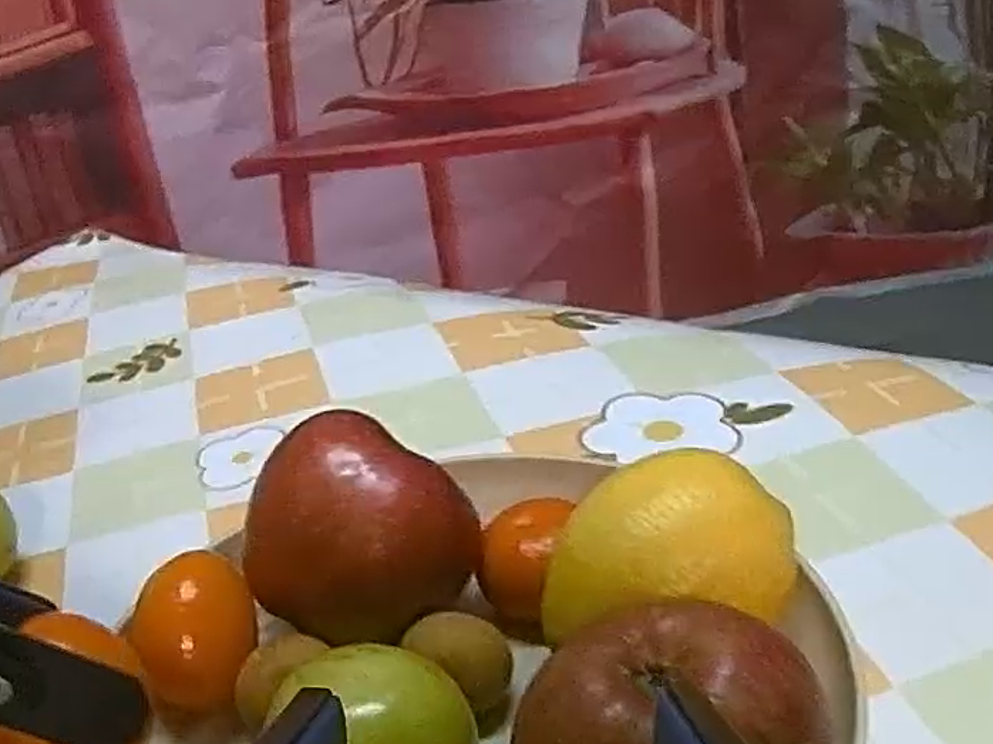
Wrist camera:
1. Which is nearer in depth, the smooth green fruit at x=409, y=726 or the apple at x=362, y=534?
The smooth green fruit
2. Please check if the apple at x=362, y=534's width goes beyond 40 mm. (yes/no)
Yes
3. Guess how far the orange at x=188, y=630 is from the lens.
261 mm
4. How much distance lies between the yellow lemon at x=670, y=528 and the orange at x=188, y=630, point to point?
123 mm
